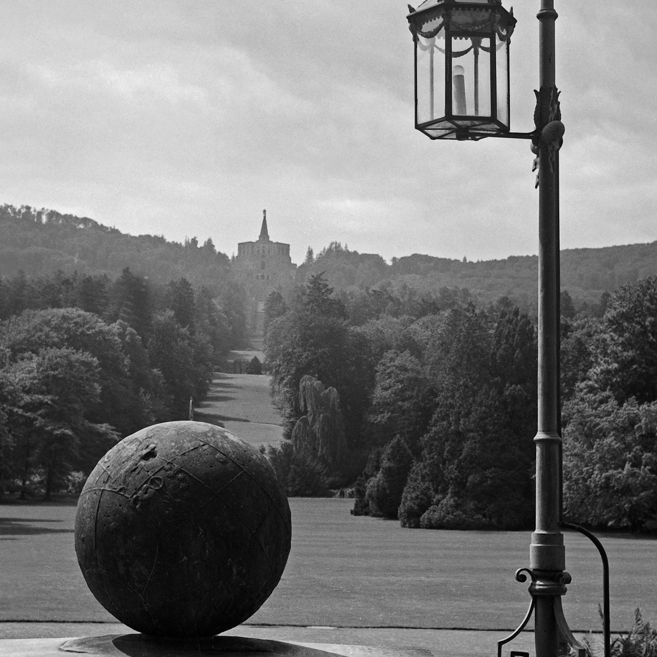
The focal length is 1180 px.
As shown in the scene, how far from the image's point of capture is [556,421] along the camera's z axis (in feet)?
33.9

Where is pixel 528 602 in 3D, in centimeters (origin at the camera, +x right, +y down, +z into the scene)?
(453, 622, 2733)

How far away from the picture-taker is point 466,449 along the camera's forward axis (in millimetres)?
65854

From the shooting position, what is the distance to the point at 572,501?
190 ft

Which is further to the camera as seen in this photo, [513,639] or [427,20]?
[513,639]

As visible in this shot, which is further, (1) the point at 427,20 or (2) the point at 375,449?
(2) the point at 375,449

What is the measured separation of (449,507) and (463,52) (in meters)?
57.0

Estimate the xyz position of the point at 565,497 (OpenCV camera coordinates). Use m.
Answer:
(11.51, 8.18, 58.22)

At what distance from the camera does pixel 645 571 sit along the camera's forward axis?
36955 millimetres

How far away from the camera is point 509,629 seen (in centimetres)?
2115

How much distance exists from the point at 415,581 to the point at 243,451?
71.4ft

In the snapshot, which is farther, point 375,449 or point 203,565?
point 375,449

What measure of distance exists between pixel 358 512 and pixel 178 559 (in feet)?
215

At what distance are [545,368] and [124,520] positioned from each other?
387 centimetres

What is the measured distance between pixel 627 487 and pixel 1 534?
28784 mm

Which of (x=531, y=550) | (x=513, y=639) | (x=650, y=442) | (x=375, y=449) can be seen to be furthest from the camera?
(x=375, y=449)

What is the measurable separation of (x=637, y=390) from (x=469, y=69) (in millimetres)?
54413

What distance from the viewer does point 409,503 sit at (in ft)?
223

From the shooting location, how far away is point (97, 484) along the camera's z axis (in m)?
10.6

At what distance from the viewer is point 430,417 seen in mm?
76485

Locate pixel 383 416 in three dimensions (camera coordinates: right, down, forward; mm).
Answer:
(3676, 5858, 79754)

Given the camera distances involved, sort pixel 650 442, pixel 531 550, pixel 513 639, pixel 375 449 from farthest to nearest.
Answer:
pixel 375 449 > pixel 650 442 > pixel 513 639 > pixel 531 550

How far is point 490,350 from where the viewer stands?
69617 millimetres
